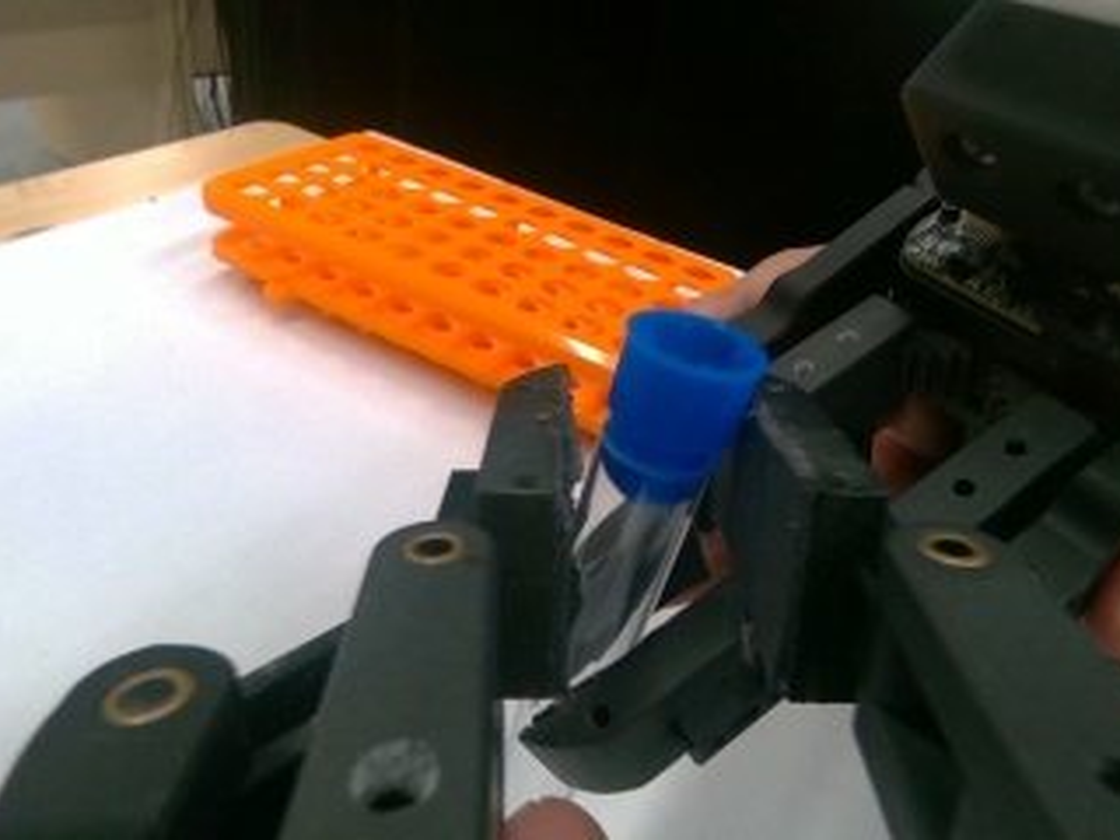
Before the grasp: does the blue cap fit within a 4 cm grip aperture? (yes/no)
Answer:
Yes.
